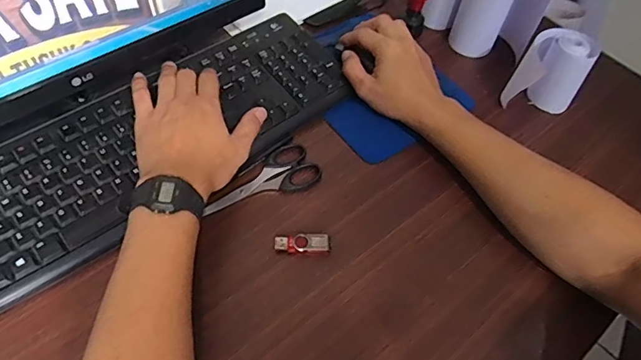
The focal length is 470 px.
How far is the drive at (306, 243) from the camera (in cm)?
45.2
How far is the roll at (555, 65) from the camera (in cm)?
55.7
